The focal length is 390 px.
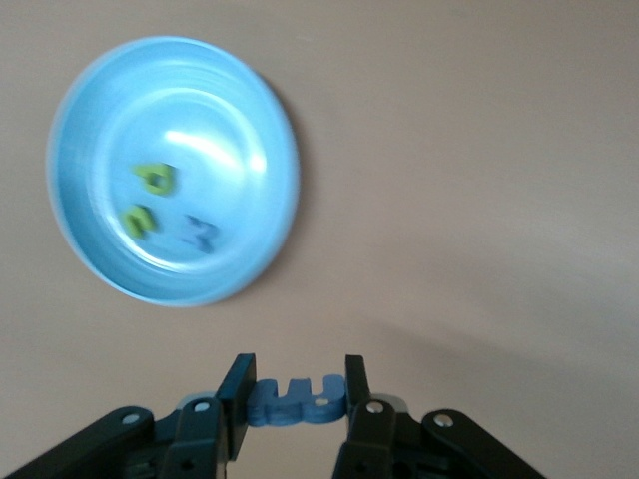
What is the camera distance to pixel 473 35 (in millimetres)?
263

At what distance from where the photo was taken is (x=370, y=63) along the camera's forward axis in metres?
0.276

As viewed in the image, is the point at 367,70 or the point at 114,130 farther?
the point at 114,130

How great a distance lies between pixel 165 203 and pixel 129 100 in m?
0.084

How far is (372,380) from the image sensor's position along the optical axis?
0.990ft

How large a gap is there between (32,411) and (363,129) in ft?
1.284

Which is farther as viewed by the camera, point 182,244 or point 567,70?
point 182,244

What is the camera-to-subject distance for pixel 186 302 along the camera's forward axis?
29.4cm

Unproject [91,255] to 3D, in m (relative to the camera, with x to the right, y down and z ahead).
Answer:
(-0.185, 0.010, 0.308)

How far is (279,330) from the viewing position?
310 mm

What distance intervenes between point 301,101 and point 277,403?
22.1 centimetres

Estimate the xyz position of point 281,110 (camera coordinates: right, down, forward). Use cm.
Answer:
(-3.1, -10.0, 29.0)

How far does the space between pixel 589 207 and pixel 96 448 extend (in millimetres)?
303

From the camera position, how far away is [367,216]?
0.946 feet

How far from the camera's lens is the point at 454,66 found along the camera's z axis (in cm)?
26.8

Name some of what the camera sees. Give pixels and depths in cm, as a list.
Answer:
- blue plate (211, 100): 29.3 cm
- small blue letter (298, 398): 14.0 cm

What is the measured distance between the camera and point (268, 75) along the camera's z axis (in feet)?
0.948

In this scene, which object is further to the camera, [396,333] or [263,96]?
[396,333]
